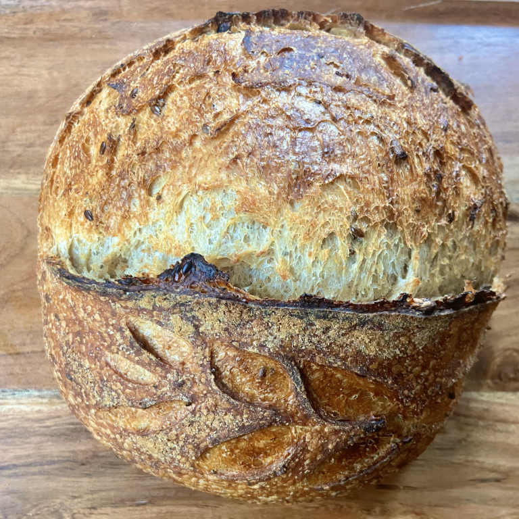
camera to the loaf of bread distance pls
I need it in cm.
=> about 31.1 cm
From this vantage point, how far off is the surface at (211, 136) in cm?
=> about 31.3 cm
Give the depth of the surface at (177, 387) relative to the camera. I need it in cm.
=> about 30.5 cm
